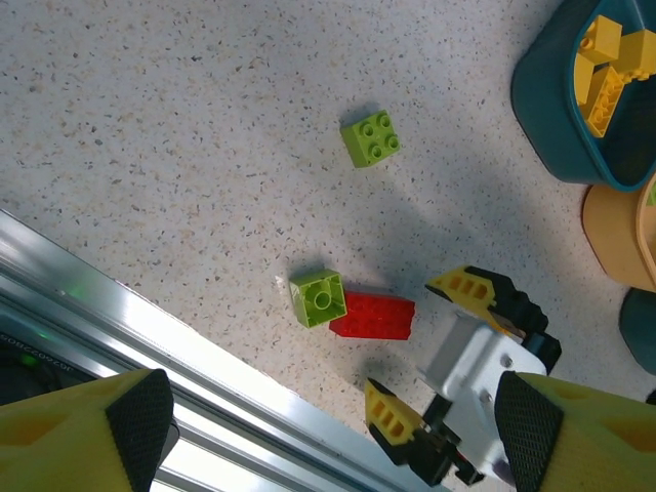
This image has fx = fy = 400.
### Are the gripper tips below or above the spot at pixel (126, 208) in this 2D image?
below

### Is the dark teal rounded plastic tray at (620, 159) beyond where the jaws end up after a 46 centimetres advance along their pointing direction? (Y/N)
N

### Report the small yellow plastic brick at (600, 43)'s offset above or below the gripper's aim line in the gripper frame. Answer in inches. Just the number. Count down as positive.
-2.9

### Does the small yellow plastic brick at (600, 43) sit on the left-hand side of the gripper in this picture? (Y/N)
N

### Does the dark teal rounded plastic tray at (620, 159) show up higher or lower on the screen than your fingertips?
higher

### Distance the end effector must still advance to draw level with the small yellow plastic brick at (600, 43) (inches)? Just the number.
13.8

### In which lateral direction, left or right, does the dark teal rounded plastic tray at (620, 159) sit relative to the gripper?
right

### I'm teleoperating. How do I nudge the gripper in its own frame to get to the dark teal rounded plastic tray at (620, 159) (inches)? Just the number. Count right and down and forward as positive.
[11.4, 1.2, 13.1]

